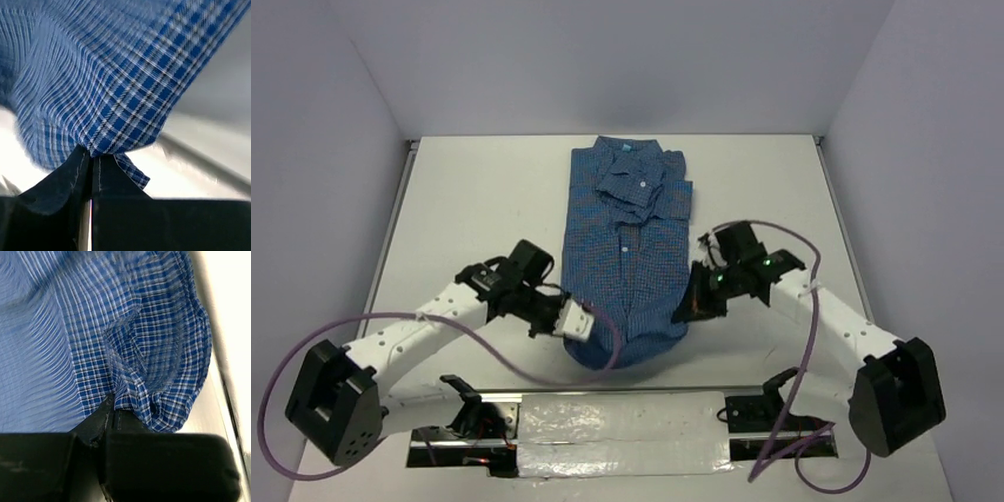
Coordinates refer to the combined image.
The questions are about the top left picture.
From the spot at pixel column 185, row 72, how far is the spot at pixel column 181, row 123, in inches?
5.3 in
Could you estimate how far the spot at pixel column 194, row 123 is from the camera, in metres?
0.257 m
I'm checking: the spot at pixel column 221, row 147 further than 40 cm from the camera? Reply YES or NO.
NO
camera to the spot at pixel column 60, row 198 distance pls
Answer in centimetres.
7.4 cm
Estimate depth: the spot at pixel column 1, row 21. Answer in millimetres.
257 mm
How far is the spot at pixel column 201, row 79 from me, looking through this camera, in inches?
8.8 in
